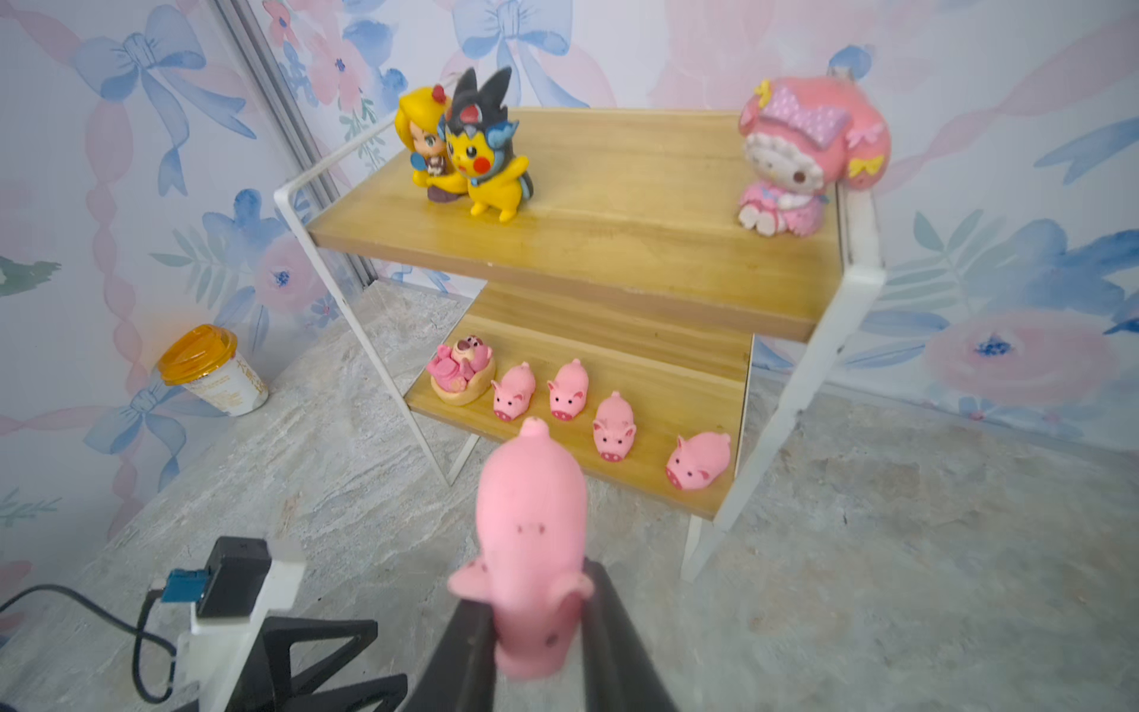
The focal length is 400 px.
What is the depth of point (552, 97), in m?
0.455
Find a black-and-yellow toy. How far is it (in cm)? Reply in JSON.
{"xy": [476, 129], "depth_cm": 19.2}
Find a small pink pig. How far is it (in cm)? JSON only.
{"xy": [702, 455], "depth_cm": 27.9}
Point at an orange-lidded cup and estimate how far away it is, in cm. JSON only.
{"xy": [203, 364], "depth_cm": 53.1}
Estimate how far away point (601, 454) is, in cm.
30.7
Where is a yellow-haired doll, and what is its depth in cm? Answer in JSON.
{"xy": [425, 105], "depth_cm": 21.3}
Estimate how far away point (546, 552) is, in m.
0.086
